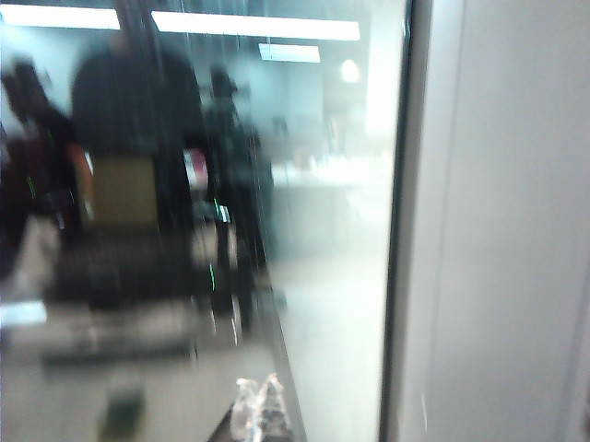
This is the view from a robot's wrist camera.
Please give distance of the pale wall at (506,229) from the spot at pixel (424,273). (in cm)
11.0
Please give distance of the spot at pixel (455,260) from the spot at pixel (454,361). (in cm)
13.6
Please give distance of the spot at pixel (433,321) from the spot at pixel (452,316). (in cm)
2.4
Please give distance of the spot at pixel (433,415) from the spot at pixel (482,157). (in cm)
33.8
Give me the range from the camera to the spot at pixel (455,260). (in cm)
50.6
